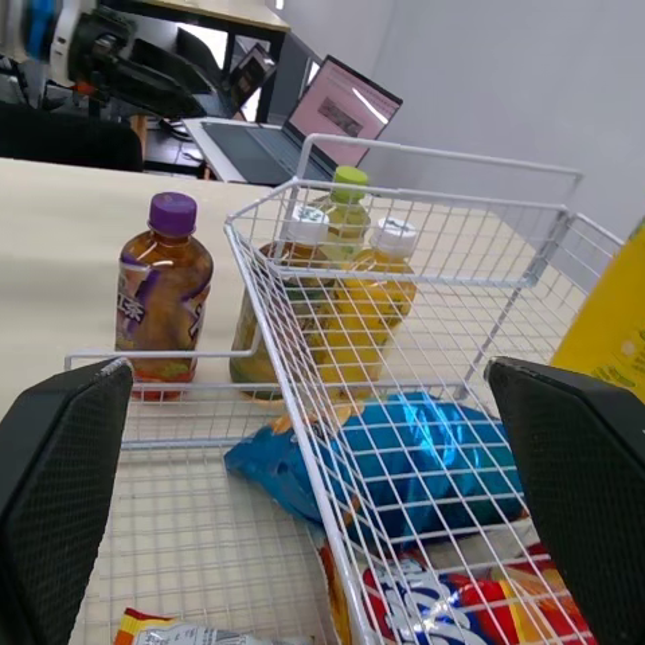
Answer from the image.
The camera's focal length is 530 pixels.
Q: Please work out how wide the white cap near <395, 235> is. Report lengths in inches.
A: 1.2 inches
